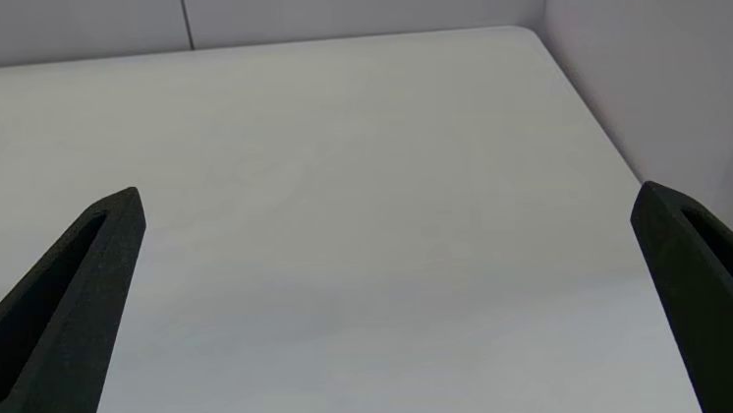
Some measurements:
Q: How far is pixel (56, 113) from me, looking through this camera? Tell me briefly.
A: 59.4 cm, roughly.
Q: How far does pixel (137, 109) lie from the point of view of this shot? Tell me briefly.
A: 59.0 cm.
Q: How much distance lies between pixel (253, 140) and pixel (151, 317), point to point? Tell me briefly.
A: Around 20.8 cm.
Q: Give the 3D distance separating pixel (56, 113) and pixel (101, 86). Tell me briefly.
A: About 6.0 cm.
Q: What's the distance between pixel (137, 109) and pixel (220, 185)? Tell me briefly.
A: It comes to 16.8 cm.
Q: I need to know if pixel (253, 140) is closer than 100 cm to the camera.
A: Yes.
